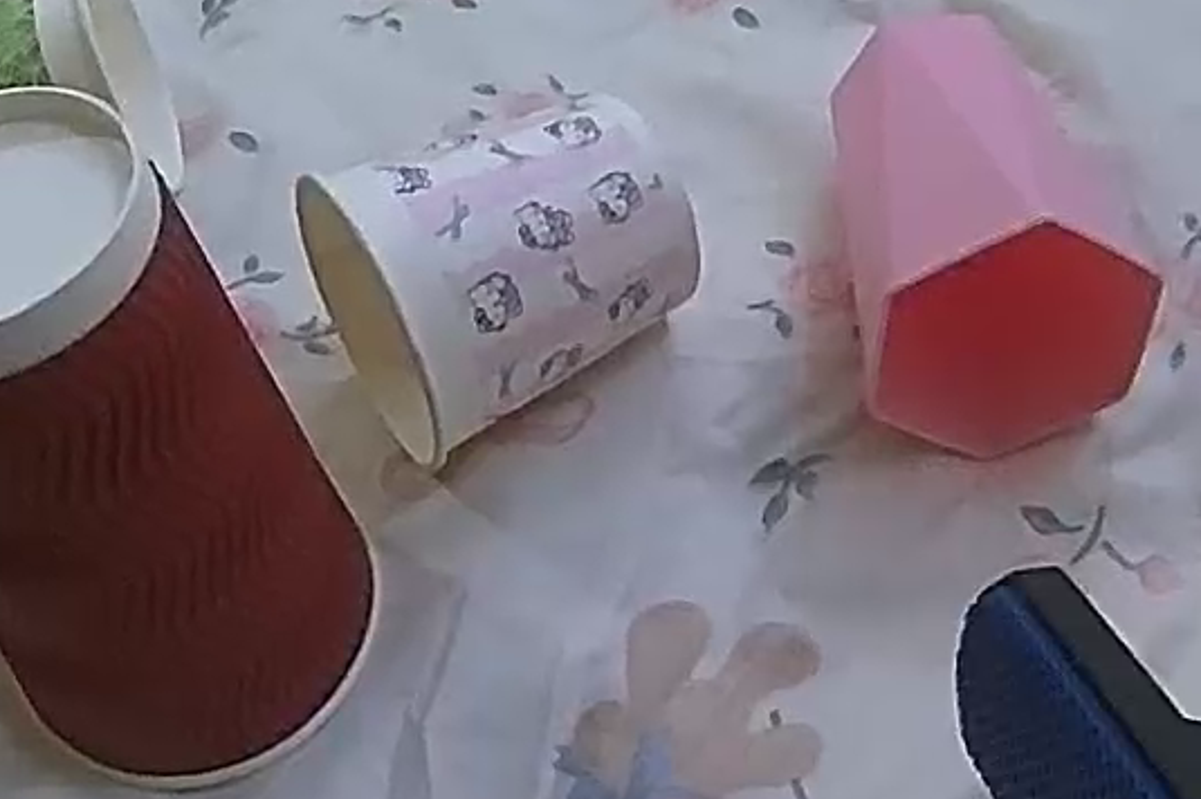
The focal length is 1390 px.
Input: If the hand sits mid-frame, which side of it, right or left, has more room to spare because of the pink faceted cup at (x=993, y=252)?
Output: Left
Input: Rotate the picture 90 degrees clockwise. Does the pink-and-white cartoon cup at (x=510, y=263) end up above or below the pink faceted cup at (x=993, y=252)?
Output: Above
